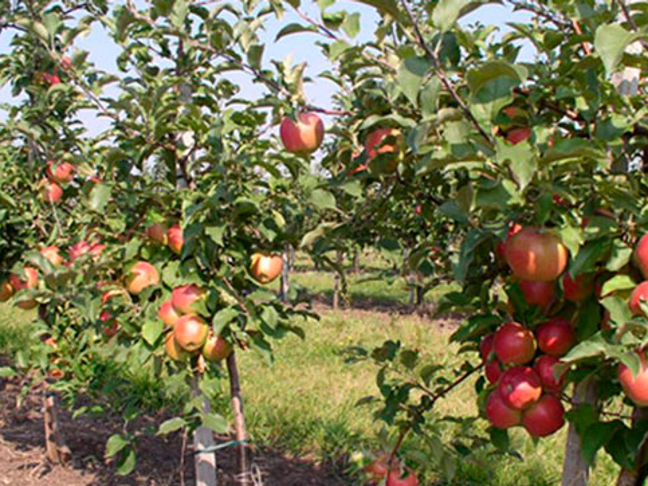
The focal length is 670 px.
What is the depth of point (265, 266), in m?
2.05
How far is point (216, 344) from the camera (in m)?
1.97
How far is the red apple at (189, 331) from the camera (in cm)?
190.7
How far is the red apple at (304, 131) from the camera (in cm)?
153.4
